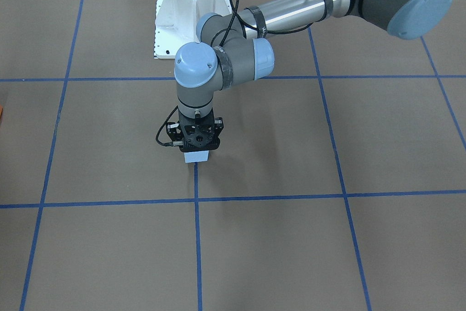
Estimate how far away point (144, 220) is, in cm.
80.6
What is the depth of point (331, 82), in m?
1.020
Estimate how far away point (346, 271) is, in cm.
77.6
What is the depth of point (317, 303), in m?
0.747
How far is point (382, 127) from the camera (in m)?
0.961
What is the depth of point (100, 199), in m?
0.818
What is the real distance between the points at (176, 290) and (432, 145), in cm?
83.7
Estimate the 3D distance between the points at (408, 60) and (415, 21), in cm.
49.6
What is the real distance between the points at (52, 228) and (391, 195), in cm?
89.5
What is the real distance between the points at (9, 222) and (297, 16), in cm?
84.6
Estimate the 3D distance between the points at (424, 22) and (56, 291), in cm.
99.6
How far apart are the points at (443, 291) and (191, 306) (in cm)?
60.9
